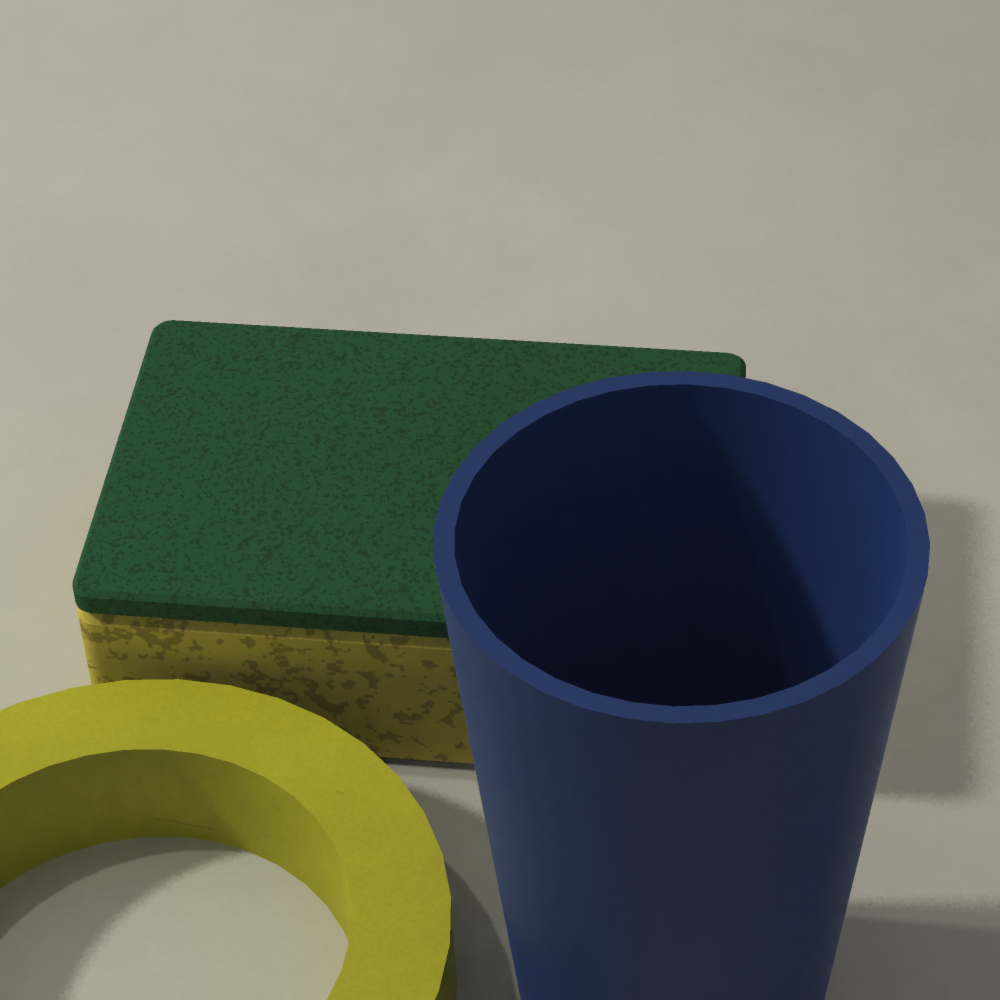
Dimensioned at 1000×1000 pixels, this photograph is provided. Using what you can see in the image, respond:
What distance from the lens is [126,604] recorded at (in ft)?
1.65

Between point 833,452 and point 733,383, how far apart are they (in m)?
0.02

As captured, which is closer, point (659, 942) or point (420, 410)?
point (659, 942)

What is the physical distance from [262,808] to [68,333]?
15.4 centimetres

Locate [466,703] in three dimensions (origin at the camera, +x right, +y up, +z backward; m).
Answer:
(-0.005, -0.029, -0.411)

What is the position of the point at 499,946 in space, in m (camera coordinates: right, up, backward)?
(0.000, -0.077, -0.495)

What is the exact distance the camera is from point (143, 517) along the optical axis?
0.52 meters

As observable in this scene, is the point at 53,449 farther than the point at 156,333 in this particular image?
Yes

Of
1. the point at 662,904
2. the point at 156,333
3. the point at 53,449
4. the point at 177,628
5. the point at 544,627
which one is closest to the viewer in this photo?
the point at 662,904

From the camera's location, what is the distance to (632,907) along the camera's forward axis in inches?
16.30

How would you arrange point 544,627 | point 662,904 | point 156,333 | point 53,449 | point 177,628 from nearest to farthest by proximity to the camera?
point 662,904
point 544,627
point 177,628
point 156,333
point 53,449

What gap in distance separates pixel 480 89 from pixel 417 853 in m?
0.25

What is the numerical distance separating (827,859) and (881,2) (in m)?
0.33

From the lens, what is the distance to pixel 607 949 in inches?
16.74

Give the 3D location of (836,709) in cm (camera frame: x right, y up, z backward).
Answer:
(4.5, -2.8, -38.6)

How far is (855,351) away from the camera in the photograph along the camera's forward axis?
60.2 cm

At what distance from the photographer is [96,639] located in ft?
1.67

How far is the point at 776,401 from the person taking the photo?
0.42 metres

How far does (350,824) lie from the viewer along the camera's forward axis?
0.48 meters

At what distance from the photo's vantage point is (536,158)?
25.70 inches

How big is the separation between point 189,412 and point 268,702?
2.47 inches

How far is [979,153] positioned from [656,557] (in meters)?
0.24

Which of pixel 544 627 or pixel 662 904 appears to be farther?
pixel 544 627
